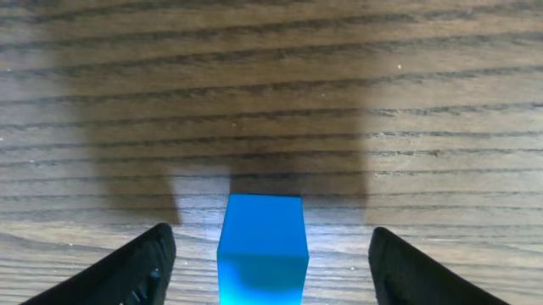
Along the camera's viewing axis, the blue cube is 0.080 m out.
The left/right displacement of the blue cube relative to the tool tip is 0.002 m to the left.
